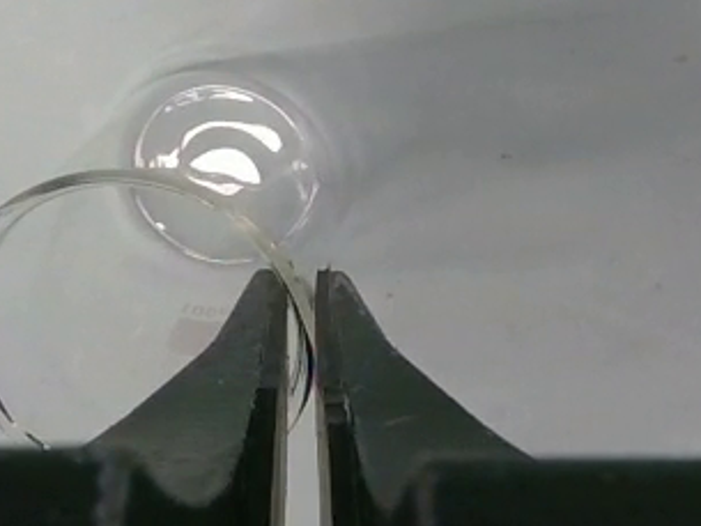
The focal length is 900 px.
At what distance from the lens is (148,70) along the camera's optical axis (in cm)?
19.2

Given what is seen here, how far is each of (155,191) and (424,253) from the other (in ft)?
0.209

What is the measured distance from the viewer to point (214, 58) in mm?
191

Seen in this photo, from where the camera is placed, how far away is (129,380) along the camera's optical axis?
0.228 meters

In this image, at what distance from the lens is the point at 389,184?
0.202 metres

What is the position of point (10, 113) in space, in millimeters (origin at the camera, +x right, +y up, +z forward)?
(-77, 34, 199)

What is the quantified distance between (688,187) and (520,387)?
62 millimetres

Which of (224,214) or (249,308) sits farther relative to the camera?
(224,214)

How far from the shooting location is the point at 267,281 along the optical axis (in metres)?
0.136

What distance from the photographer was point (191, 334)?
0.221 m

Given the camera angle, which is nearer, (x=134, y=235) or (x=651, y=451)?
(x=134, y=235)

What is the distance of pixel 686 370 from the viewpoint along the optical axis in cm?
22.0

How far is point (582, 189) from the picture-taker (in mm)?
201

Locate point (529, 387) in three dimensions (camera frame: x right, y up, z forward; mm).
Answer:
(43, -30, 224)

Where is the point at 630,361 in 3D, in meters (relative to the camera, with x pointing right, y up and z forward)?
(0.066, -0.023, 0.220)

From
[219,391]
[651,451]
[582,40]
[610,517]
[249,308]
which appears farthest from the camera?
[651,451]

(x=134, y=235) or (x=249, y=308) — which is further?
(x=134, y=235)

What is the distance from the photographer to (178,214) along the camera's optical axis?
0.681ft

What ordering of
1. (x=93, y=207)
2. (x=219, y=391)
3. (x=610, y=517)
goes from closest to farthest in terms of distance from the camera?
(x=610, y=517), (x=219, y=391), (x=93, y=207)

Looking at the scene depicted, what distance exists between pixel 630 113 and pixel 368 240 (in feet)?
0.209

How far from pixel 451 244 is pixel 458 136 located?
0.085 feet

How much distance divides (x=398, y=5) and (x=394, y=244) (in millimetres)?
55
